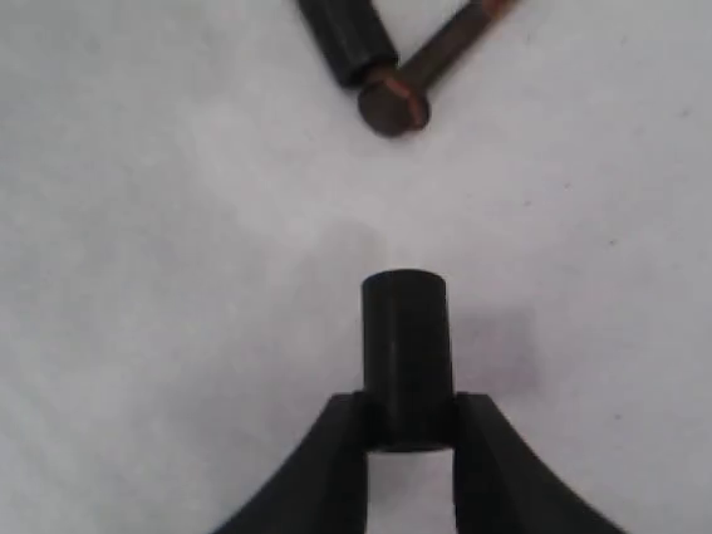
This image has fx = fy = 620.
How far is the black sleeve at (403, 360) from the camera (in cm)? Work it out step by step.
Physical size ≈ 1.8 cm
Edge pixels: (363, 361), (450, 359)
Size in the image = √((450 − 363)² + (361 − 359)²) = 87 px
Distance from the camera = focal length × physical size ÷ size in the image = 620 × 1.8 ÷ 87 = 12.8 cm
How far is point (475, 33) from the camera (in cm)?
17.9
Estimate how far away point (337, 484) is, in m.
0.085
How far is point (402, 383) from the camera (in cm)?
11.9
